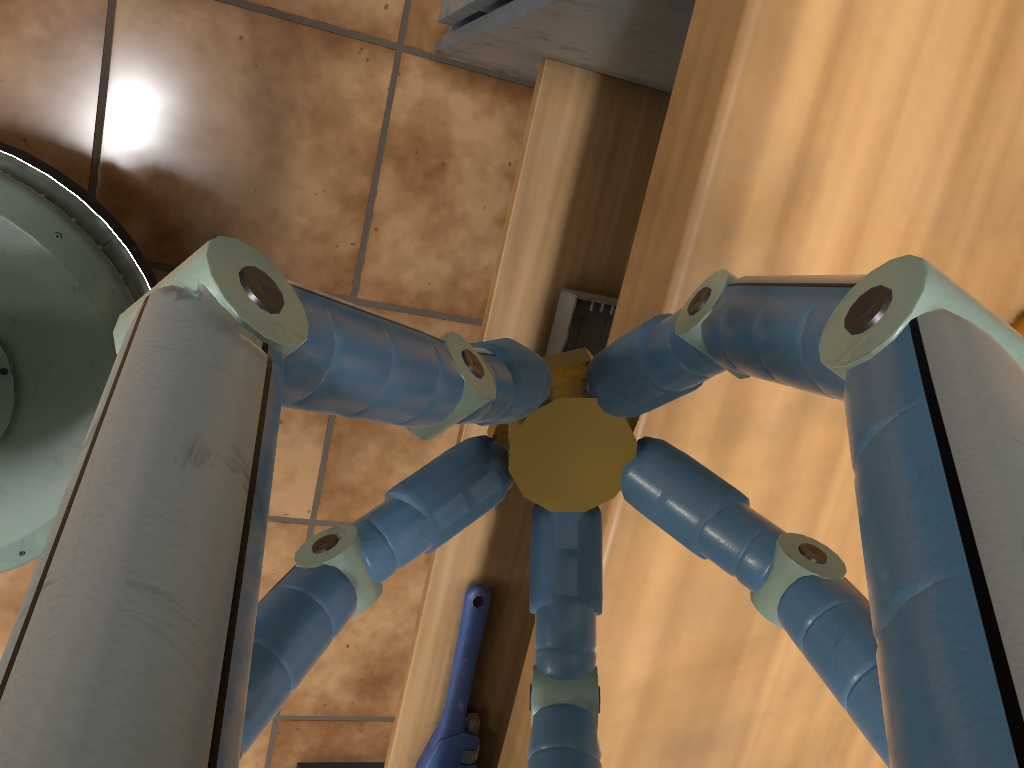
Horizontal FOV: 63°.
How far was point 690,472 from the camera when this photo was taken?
160 millimetres

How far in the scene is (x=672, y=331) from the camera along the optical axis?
0.14 meters

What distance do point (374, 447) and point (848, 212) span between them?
3.187 ft

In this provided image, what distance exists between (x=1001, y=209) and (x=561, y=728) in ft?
0.80

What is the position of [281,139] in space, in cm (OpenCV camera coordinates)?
(-28.5, -30.3, 103.4)

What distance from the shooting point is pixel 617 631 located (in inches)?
11.61

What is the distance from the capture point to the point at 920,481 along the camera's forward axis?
0.201 ft

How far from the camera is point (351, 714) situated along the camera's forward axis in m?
1.30

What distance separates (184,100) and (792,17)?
0.91 m

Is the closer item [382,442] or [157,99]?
[157,99]

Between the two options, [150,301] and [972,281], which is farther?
[972,281]

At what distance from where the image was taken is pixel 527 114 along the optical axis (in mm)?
1107

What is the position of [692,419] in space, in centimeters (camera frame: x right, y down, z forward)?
(6.0, 1.2, 27.8)

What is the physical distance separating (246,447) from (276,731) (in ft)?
4.45

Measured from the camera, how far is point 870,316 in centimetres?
8.1

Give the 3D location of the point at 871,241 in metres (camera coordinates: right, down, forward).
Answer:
(0.119, -0.047, 0.277)

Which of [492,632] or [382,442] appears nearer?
[492,632]

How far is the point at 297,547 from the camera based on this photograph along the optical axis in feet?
3.92

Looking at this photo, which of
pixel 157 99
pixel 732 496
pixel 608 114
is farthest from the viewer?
pixel 157 99

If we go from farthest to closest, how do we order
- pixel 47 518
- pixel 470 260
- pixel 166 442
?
pixel 470 260 → pixel 47 518 → pixel 166 442

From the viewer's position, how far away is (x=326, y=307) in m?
0.10

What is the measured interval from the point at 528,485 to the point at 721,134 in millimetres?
142

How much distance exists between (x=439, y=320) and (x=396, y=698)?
60.8cm
